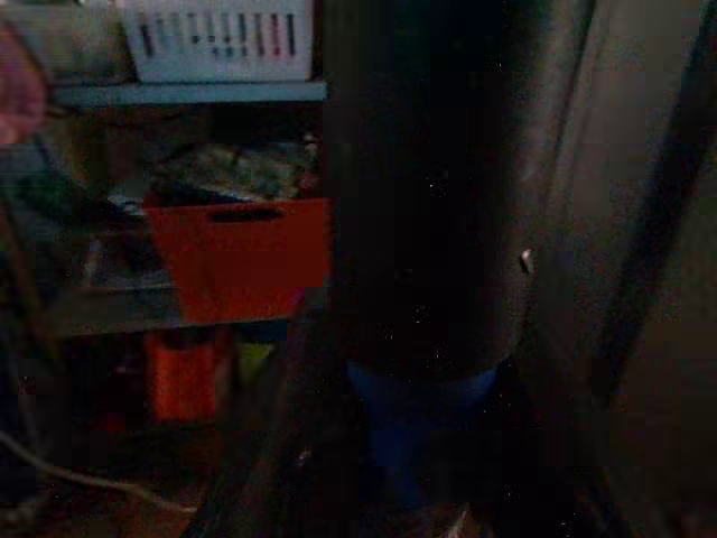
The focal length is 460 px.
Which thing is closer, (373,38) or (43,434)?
(373,38)

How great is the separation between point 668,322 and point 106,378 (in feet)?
3.065

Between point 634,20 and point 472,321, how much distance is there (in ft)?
2.203

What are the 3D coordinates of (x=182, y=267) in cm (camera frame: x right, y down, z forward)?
(-24.8, 0.1, 64.4)

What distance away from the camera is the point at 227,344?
0.816 meters

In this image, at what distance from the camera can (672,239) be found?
532 millimetres

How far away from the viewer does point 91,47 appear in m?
0.533

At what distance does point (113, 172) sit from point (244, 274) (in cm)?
43.3

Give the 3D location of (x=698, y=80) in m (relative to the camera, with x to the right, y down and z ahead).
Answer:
(0.363, -0.198, 0.483)

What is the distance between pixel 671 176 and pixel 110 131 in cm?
90.4

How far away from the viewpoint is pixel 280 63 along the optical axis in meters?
0.554

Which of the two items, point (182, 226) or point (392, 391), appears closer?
point (392, 391)

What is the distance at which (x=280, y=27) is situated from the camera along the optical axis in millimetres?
531

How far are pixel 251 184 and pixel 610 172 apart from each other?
512 millimetres

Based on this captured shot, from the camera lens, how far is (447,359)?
0.057 meters

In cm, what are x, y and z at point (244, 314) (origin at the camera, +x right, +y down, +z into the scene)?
(-17.8, 7.6, 72.1)

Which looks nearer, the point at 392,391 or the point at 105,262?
the point at 392,391

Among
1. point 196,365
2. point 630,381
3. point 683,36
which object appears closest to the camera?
point 683,36

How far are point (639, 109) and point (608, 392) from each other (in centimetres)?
38.8

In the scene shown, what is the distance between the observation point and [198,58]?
542 millimetres

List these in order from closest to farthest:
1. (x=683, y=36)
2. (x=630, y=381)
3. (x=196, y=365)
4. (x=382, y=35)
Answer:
(x=382, y=35) < (x=683, y=36) < (x=630, y=381) < (x=196, y=365)

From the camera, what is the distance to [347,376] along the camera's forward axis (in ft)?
0.212

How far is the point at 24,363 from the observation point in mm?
763
